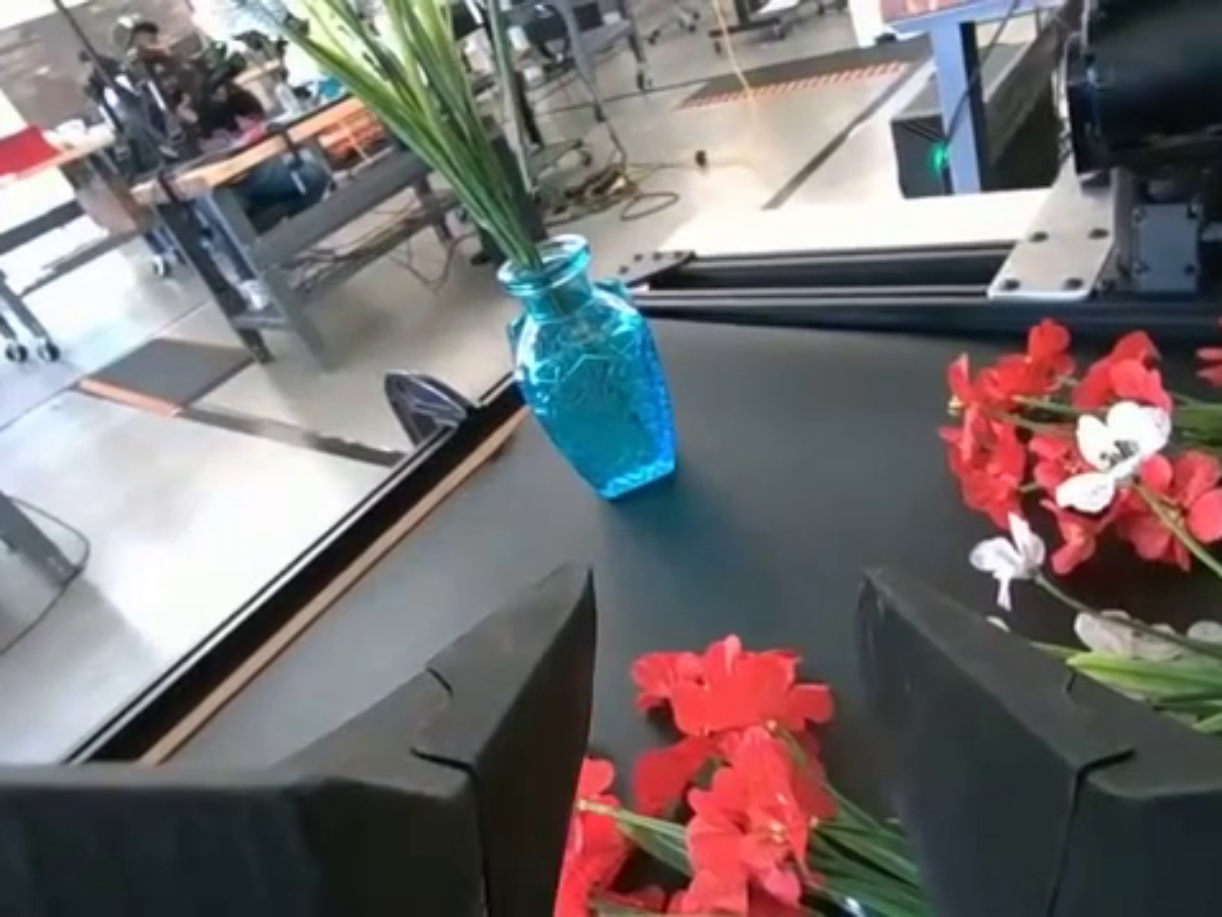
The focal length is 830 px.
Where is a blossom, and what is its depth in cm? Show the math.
Position in the image: (1121, 441)
Endpoints: (1057, 503), (1146, 405)
Size in pixels = √((1146 − 1057)² + (503 − 405)²) = 132 px
Real size ≈ 3.4 cm
Depth = focal length × real size / size in pixels = 830 × 3.4 / 132 = 21.4 cm
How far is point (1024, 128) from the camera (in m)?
1.642
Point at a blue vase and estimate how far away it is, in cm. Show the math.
Position in the image: (589, 373)
Endpoints: (539, 268), (646, 482)
Size in pixels = √((646 − 539)² + (482 − 268)²) = 239 px
Real size ≈ 12.0 cm
Depth = focal length × real size / size in pixels = 830 × 12.0 / 239 = 41.7 cm
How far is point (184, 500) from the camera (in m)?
2.826
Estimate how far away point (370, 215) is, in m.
3.861
